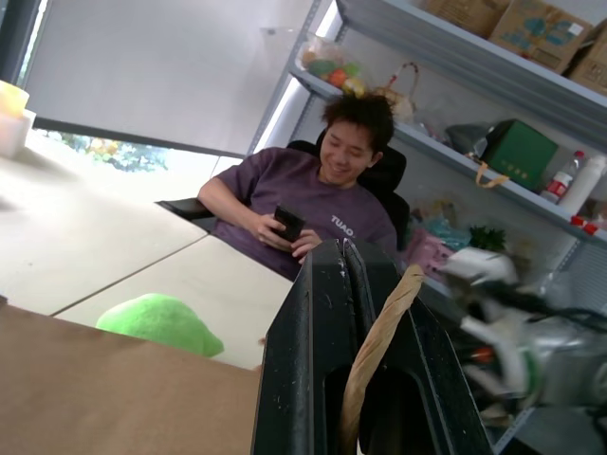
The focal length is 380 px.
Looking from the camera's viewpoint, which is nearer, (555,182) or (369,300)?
(369,300)

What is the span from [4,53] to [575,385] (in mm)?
1069

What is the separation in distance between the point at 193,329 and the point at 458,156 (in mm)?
1310

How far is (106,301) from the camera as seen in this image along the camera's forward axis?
14.45 inches

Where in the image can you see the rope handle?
(379,332)

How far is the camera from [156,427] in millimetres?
214

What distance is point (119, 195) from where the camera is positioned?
60.7cm

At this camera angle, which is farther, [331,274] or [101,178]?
[101,178]

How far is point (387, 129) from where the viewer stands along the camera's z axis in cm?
103.7

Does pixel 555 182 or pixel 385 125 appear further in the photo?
pixel 555 182

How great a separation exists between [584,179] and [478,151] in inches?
14.63

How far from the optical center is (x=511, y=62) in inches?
49.76

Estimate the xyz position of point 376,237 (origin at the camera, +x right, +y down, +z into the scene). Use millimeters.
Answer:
(212, 27, 1100)

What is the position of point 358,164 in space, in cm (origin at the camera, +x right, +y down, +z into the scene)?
(15.4, -18.3, 106.8)

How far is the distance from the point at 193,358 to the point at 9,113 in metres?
0.471

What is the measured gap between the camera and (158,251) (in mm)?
516

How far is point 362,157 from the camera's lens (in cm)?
105.8

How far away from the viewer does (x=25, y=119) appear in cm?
53.6
